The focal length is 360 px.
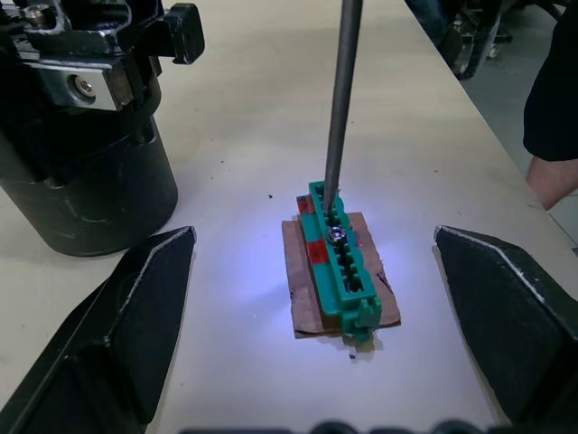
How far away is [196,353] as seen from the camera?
9.1cm

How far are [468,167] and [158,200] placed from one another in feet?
0.384

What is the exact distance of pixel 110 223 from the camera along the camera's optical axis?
10.5cm

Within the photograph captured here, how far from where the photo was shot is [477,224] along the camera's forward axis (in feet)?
0.389

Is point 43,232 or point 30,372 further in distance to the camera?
point 43,232

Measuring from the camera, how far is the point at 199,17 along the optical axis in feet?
0.298

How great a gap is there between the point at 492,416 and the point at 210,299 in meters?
0.075

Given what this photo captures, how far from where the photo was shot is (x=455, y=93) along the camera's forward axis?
0.612 feet

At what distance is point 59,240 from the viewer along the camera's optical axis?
0.351 feet

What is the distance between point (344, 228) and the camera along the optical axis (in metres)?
0.101

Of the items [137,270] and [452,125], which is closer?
[137,270]

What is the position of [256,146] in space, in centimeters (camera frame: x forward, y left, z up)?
(15.4, 1.4, 2.9)

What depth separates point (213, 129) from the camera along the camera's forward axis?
166 millimetres

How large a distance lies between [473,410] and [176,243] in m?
0.080

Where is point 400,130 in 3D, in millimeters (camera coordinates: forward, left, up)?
(162, -50, 38)

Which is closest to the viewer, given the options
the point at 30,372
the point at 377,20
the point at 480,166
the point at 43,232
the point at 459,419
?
the point at 30,372

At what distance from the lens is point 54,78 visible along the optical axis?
7.1 centimetres

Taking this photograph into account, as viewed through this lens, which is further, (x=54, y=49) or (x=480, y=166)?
(x=480, y=166)

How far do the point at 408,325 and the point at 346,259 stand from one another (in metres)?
0.024

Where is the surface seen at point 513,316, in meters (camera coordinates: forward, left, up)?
(0.068, -0.043, -0.020)

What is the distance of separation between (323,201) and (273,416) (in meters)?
0.058

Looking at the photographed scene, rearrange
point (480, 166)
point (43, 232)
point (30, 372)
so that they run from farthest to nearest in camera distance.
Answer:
point (480, 166) > point (43, 232) > point (30, 372)

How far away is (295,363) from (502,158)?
0.118 meters
